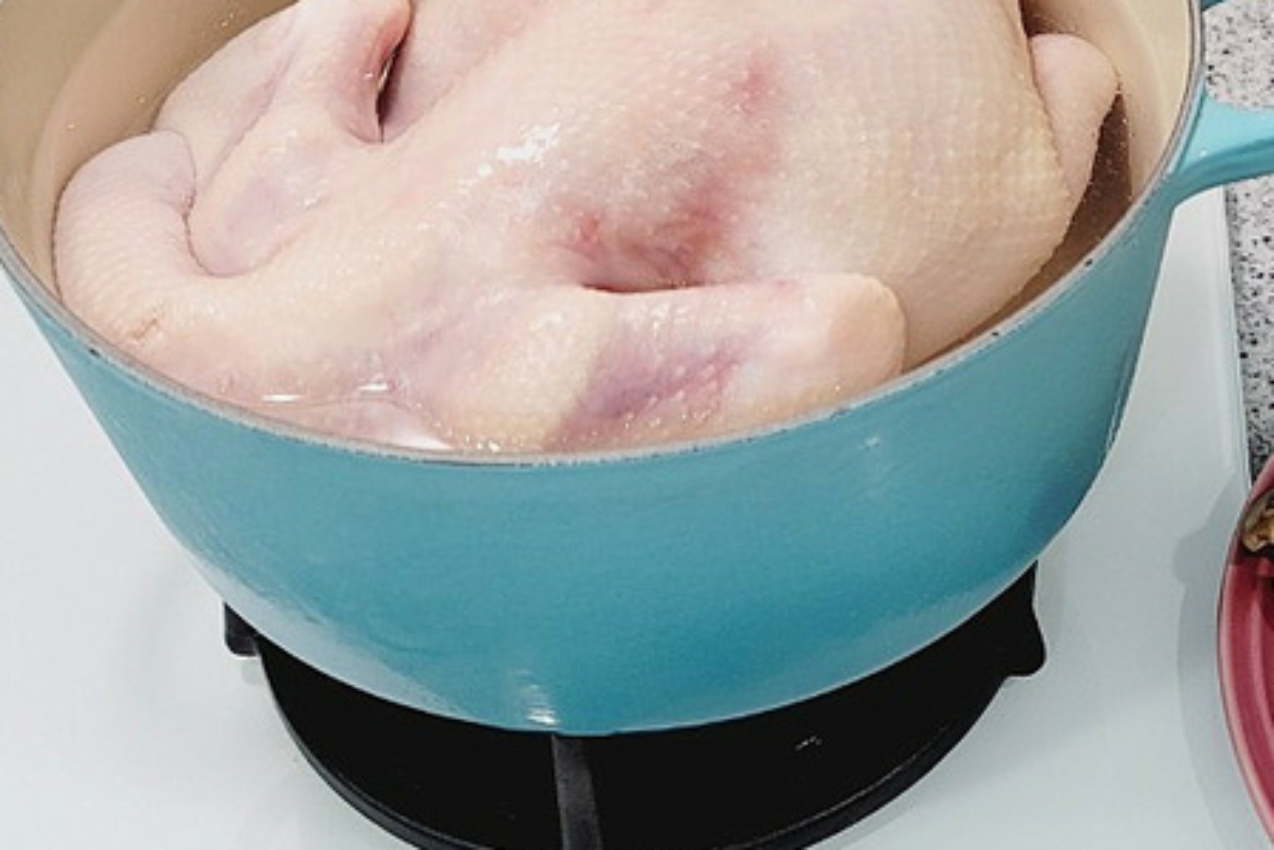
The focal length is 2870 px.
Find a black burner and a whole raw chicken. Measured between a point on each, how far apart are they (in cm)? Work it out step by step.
Black burner: at (649, 768), depth ≈ 67.7 cm
Whole raw chicken: at (604, 169), depth ≈ 62.8 cm
Difference in the image plane ≈ 13.7 cm
Depth difference = 67.7 - 62.8 = 4.9 cm
Total distance = sqrt(difference in the image plane^2 + depth difference^2) = sqrt(13.7^2 + 4.9^2) = 14.5 cm
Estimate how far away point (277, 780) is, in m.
0.69
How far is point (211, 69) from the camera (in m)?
0.69
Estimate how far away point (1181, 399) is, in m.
0.80
